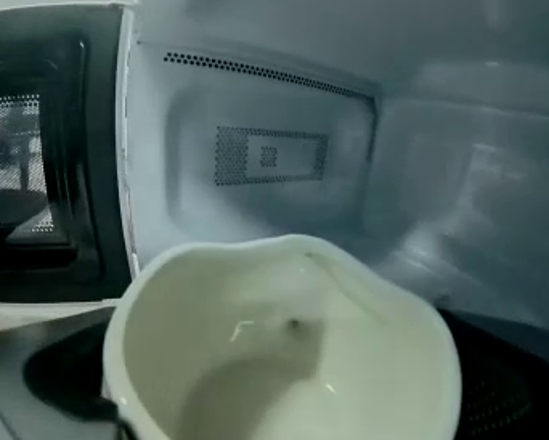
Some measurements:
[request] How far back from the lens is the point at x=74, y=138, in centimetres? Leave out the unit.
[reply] 13.9
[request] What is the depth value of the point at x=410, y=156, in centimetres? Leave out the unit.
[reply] 23.3
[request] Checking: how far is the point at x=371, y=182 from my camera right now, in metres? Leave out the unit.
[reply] 0.281
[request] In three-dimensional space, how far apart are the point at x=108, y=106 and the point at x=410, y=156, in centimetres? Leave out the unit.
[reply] 28.0
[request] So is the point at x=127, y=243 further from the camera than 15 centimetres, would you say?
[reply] Yep
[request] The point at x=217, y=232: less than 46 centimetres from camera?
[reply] Yep
